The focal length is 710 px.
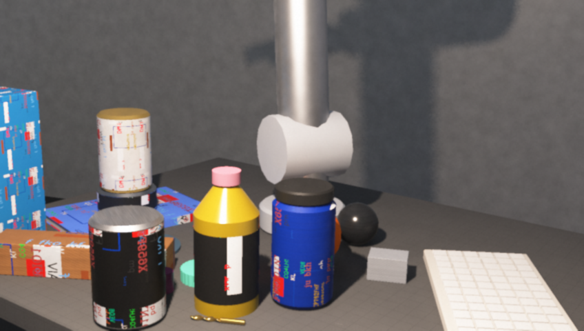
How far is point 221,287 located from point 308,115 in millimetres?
308

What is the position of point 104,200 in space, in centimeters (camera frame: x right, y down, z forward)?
(-26.5, 4.9, 99.9)

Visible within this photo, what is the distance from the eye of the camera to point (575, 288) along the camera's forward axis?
828 millimetres

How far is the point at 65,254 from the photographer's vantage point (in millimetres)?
814

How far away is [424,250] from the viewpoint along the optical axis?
900 mm

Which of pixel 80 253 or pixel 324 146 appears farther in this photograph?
pixel 324 146

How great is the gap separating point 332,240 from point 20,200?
1.342ft

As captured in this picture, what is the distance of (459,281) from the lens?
79.8 cm

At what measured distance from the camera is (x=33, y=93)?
88.1 cm

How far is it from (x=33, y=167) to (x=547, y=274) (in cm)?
65.6

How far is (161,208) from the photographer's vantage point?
104.4cm

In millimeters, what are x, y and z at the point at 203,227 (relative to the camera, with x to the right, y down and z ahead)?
(-90, 63, 716)

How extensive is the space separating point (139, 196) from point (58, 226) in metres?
0.12

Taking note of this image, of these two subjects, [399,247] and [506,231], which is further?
[506,231]

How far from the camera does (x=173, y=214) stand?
1021mm

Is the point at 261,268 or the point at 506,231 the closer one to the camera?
the point at 261,268

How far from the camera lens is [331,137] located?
95.5cm
